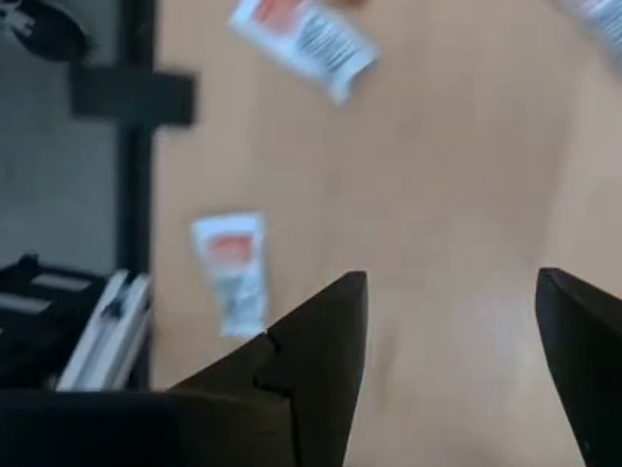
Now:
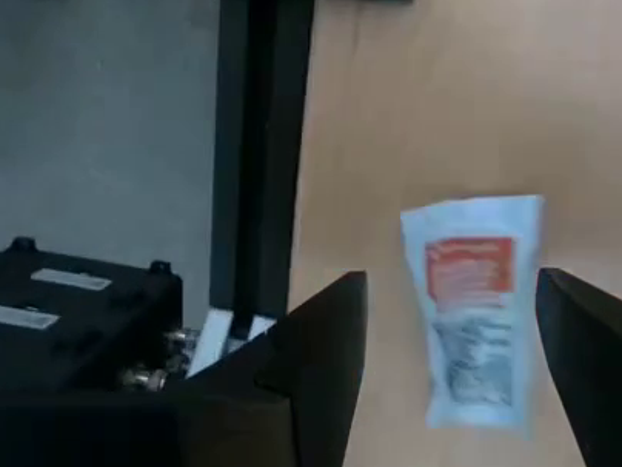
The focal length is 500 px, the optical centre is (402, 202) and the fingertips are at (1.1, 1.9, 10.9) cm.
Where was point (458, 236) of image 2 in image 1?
[224, 233]
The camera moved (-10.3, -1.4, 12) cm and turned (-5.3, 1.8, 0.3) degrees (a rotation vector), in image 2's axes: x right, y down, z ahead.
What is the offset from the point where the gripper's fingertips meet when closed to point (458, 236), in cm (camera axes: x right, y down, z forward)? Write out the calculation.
Match in image 1: (224, 233)
Lens distortion: small
Corrected for the turn = (224, 233) rotated by (5.3, -1.8, -0.3) degrees = (206, 188)
Parallax in x = 206 − 458 = -252 px
Pixels from centre = 206 − 402 = -196 px
Depth = (focal length × move right − pixels from centre × move ahead) ÷ parallax = (500 × (-10.3) − (-196) × 12) ÷ (-252) = (-5150 − (-2352)) ÷ (-252) = -2798 ÷ (-252) = 11.1 cm
Right of the camera = (x − centre x) × depth ÷ focal length = (458 − 402) × 11.1 ÷ 500 = 1.2 cm
Down from the camera = (y − centre y) × depth ÷ focal length = (236 − 202) × 11.1 ÷ 500 = 0.8 cm
From the fingertips = (right, down, depth) − fingertips = (1.2, 0.8, 11.1) − (1.1, 1.9, 10.9) = (0.1, -1.1, 0.2) cm
Between the fingers? maybe
